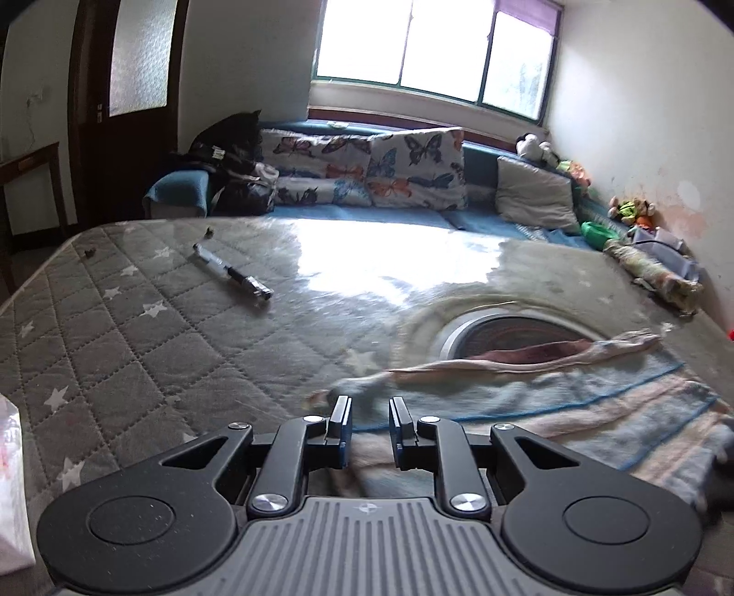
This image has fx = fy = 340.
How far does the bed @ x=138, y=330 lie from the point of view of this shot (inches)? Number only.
9.3
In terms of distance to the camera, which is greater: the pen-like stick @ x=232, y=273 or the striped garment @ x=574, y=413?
pen-like stick
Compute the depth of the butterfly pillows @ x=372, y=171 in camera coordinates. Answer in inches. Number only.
65.8
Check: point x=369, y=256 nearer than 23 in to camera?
yep
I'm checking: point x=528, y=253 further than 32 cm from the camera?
yep
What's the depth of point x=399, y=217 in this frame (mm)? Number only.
1544
